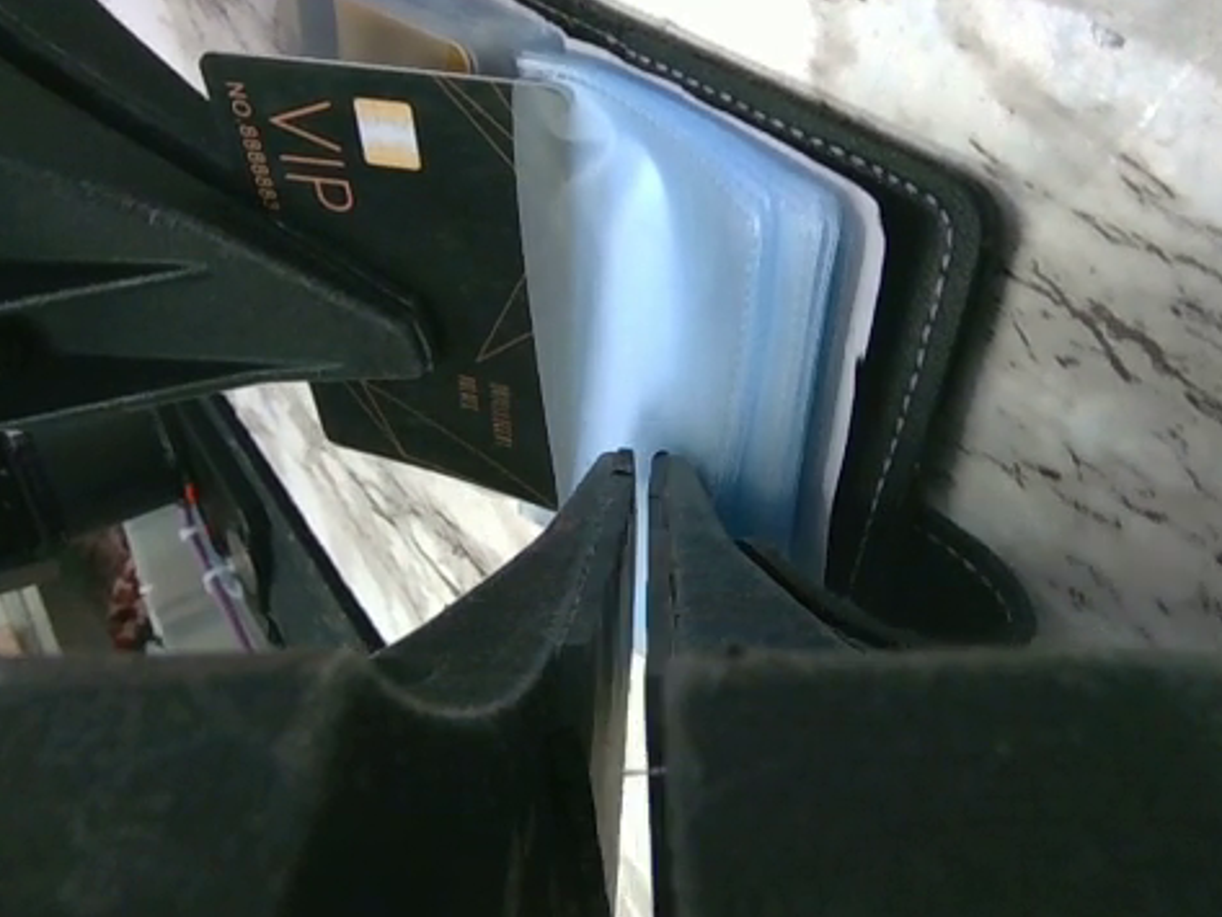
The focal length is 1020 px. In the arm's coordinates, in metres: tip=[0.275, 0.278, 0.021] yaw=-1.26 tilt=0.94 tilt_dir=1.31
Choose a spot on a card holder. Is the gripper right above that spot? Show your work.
Card holder: pixel (900, 559)
Going straight down, the gripper lands at: (703, 453)
Gap right in the image: about 0.043 m
Gap up in the image: about 0.005 m, after correcting for the viewing angle (in raw pixels, the point is below the landing spot)
Image right, in the arm's axes = (cos(yaw), sin(yaw)) = (cos(-1.26), sin(-1.26)) = (0.306, -0.952)
Image up, in the arm's axes = (-sin(yaw), cos(yaw)) = (0.952, 0.306)
Move = gap right * image right + gap up * image up = 0.043 * (0.306, -0.952) + 0.005 * (0.952, 0.306) = (0.018, -0.039) m
Target = tip + move = (0.275, 0.278) + (0.018, -0.039) = (0.293, 0.239) m
Length of the move = sqrt(0.018^2 + (-0.039)^2) = 0.043 m
Lined up (within 0.02 m)? 0.043 >= 0.02, so no
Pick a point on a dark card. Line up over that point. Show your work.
Dark card: pixel (378, 158)
Going straight down, the gripper lands at: (703, 453)
Gap right in the image: about -0.038 m
Gap up in the image: about 0.045 m
Image right, in the arm's axes = (cos(yaw), sin(yaw)) = (cos(-1.26), sin(-1.26)) = (0.306, -0.952)
Image up, in the arm's axes = (-sin(yaw), cos(yaw)) = (0.952, 0.306)
Move = gap right * image right + gap up * image up = -0.038 * (0.306, -0.952) + 0.045 * (0.952, 0.306) = (0.031, 0.050) m
Target = tip + move = (0.275, 0.278) + (0.031, 0.050) = (0.306, 0.328) m
Length of the move = sqrt(0.031^2 + 0.050^2) = 0.059 m
Lined up before moving (within 0.02 m)? 0.059 >= 0.02, so no
